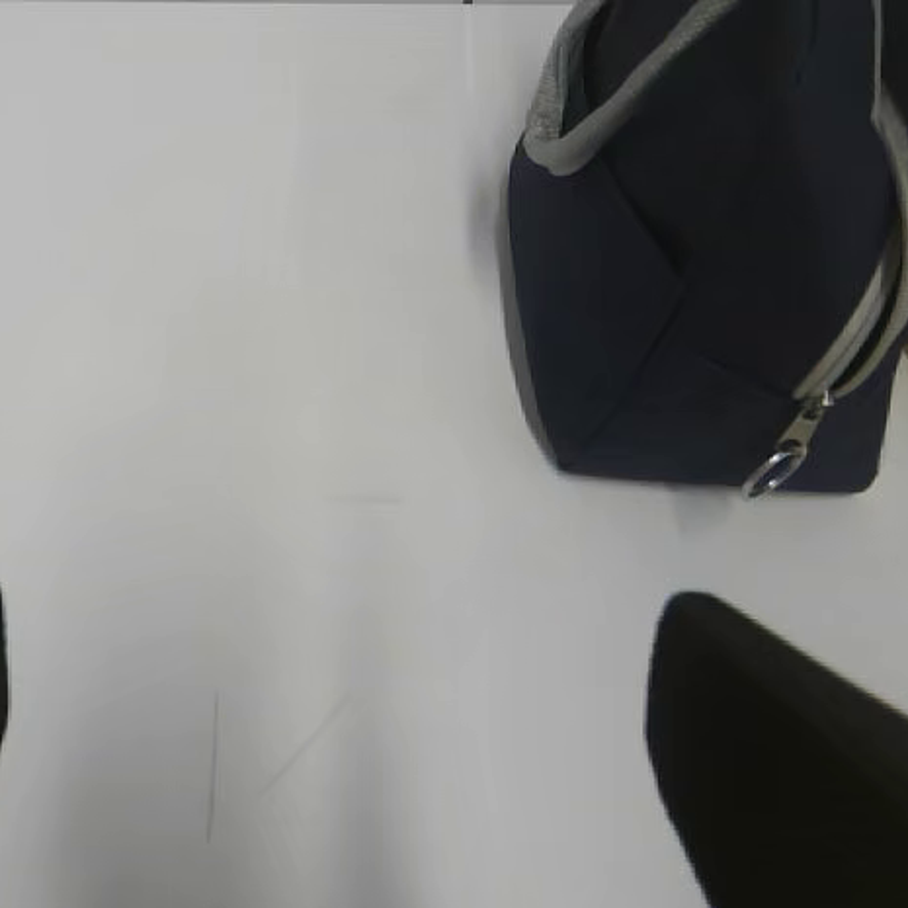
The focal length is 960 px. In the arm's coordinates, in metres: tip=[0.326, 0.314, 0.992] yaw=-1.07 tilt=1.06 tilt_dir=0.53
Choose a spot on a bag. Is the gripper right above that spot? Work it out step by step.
Bag: at (721, 215)
Going straight down, the gripper lands: below the image
Gap right in the image ≈ 0.128 m
Gap up in the image ≈ 0.216 m
Image right, in the arm's axes = (cos(yaw), sin(yaw)) = (cos(-1.07), sin(-1.07)) = (0.480, -0.877)
Image up, in the arm's axes = (-sin(yaw), cos(yaw)) = (0.877, 0.480)
Move = gap right * image right + gap up * image up = 0.128 * (0.480, -0.877) + 0.216 * (0.877, 0.480) = (0.251, -0.009) m
New position = tip + move = (0.326, 0.314) + (0.251, -0.009) = (0.577, 0.305) m
Distance to move = sqrt(0.251^2 + (-0.009)^2) = 0.251 m
Lined up (within 0.02 m)? 0.251 >= 0.02, so no
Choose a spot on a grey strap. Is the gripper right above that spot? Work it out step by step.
Grey strap: at (557, 151)
Going straight down, the gripper lands: below the image
Gap right in the image ≈ 0.090 m
Gap up in the image ≈ 0.301 m
Image right, in the arm's axes = (cos(yaw), sin(yaw)) = (cos(-1.07), sin(-1.07)) = (0.480, -0.877)
Image up, in the arm's axes = (-sin(yaw), cos(yaw)) = (0.877, 0.480)
Move = gap right * image right + gap up * image up = 0.090 * (0.480, -0.877) + 0.301 * (0.877, 0.480) = (0.307, 0.066) m
New position = tip + move = (0.326, 0.314) + (0.307, 0.066) = (0.633, 0.380) m
Distance to move = sqrt(0.307^2 + 0.066^2) = 0.314 m
Lined up (within 0.02 m)? 0.314 >= 0.02, so no
